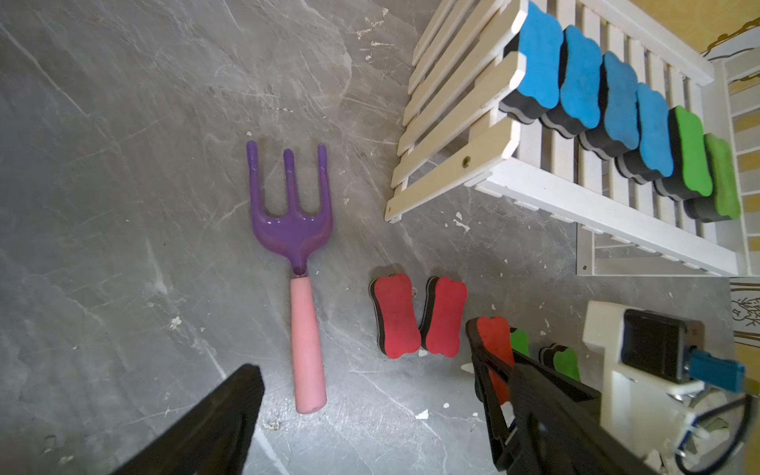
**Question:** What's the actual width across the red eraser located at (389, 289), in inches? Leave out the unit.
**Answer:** 1.5

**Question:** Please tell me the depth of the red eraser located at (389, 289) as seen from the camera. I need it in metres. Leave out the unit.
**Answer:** 0.254

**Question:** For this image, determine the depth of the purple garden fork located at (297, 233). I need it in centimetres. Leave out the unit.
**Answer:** 24.3

